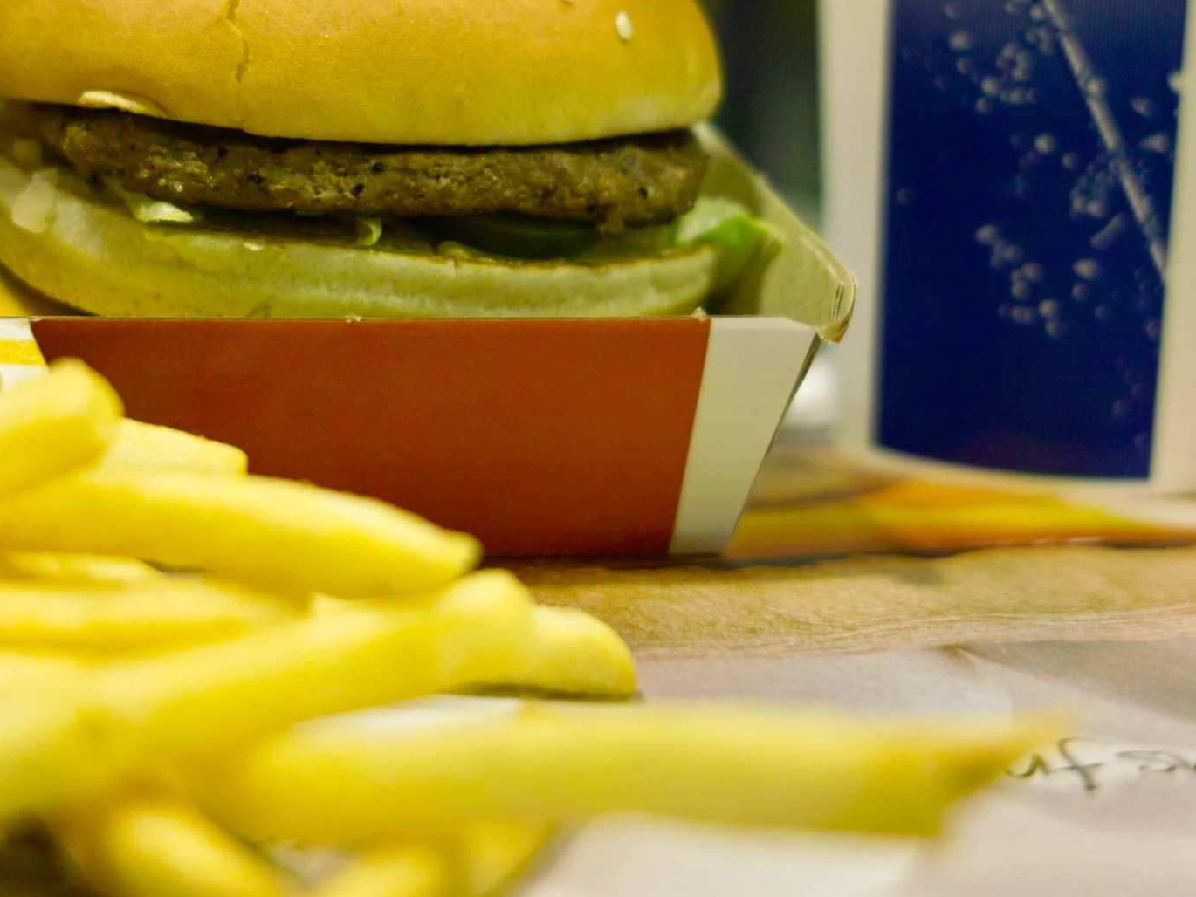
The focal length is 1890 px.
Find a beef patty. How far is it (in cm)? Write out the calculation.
Location: (380, 172)
Edge pixels: (41, 141), (693, 190)
Size in the image = √((693 − 41)² + (190 − 141)²) = 654 px
Physical size ≈ 8.5 cm
Distance = focal length × physical size / size in the image = 1890 × 8.5 / 654 = 24.6 cm
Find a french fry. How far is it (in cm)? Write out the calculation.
Location: (614, 770)
Edge pixels: (201, 783), (1050, 728)
Size in the image = √((1050 − 201)² + (783 − 728)²) = 851 px
Physical size ≈ 6.6 cm
Distance = focal length × physical size / size in the image = 1890 × 6.6 / 851 = 14.7 cm
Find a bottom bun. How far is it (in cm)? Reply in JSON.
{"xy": [275, 264], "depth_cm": 24.4}
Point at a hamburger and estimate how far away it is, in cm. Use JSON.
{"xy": [333, 98], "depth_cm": 23.8}
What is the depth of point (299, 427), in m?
0.218
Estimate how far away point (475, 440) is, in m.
0.220
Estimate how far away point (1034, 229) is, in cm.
27.0
